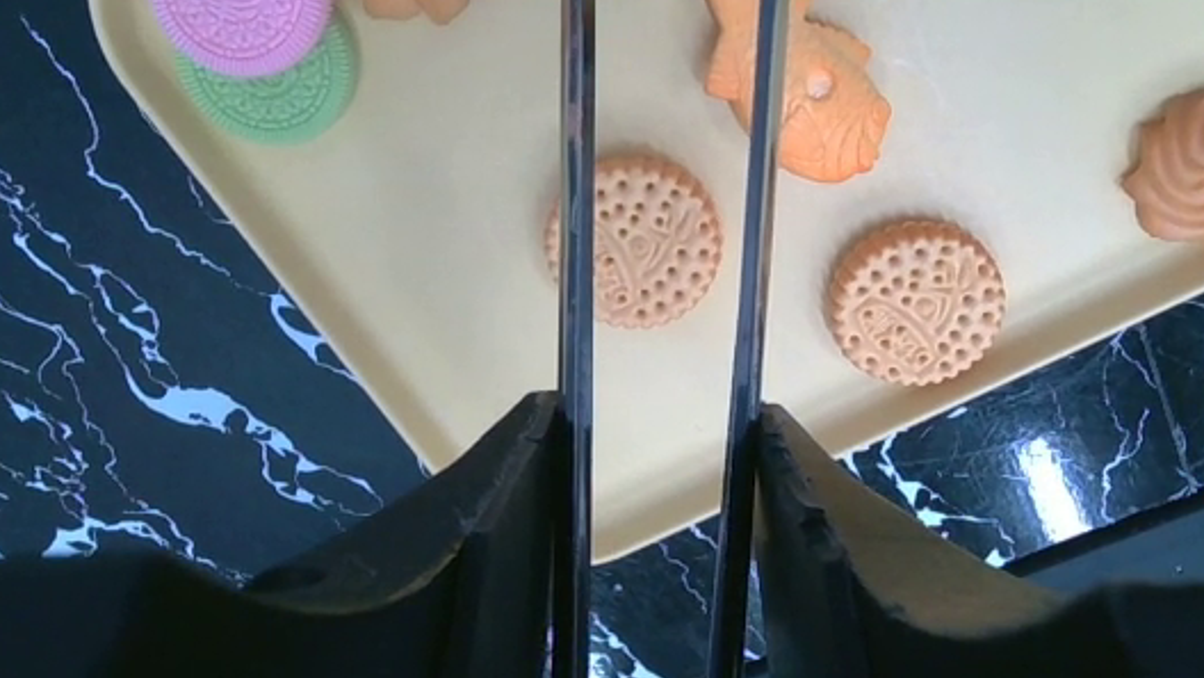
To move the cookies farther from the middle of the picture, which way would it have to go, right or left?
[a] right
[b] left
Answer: a
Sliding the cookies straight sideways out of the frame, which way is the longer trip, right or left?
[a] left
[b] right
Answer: a
